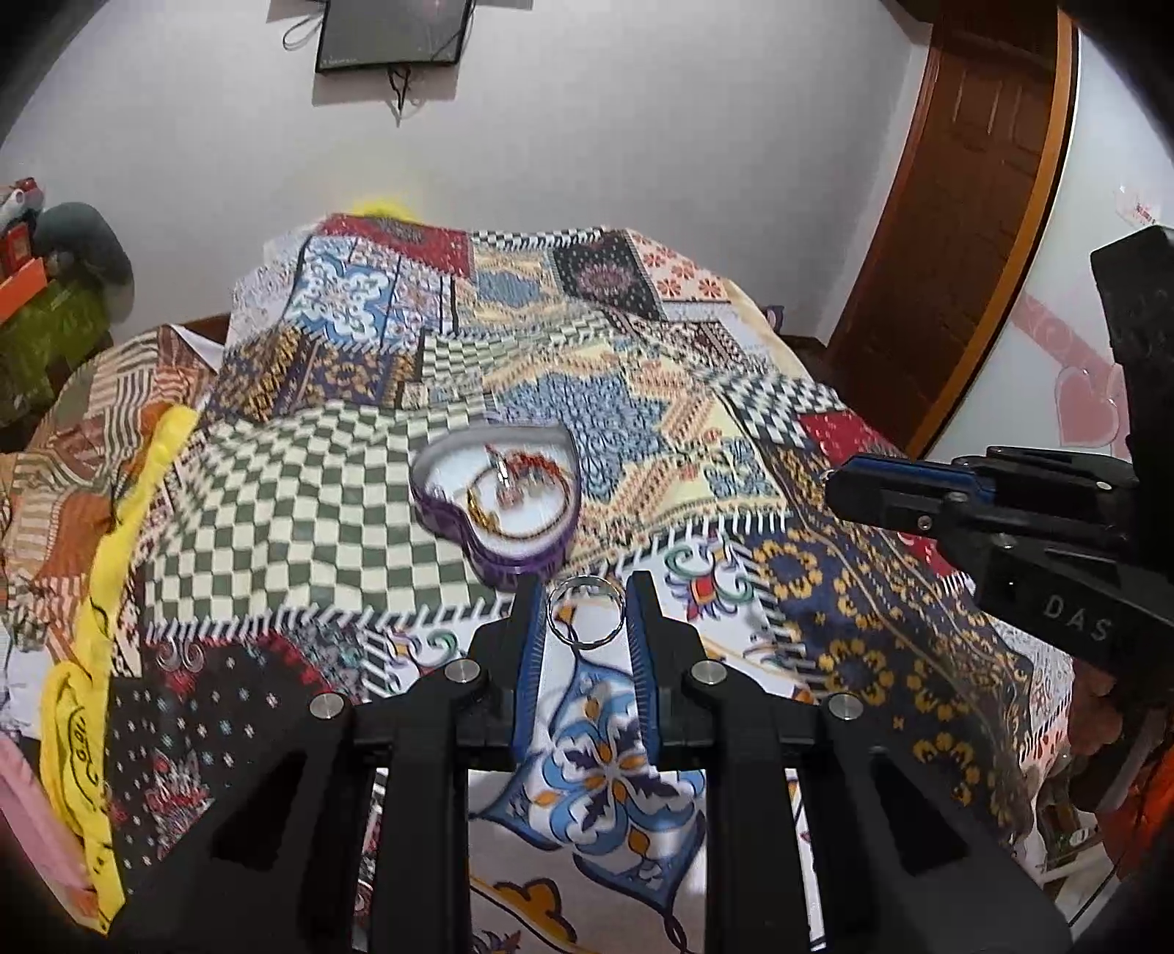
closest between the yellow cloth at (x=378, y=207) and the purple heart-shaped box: purple heart-shaped box
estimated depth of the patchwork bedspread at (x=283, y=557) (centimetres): 21
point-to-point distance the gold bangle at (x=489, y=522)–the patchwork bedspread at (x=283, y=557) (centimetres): 12
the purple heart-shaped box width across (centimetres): 9
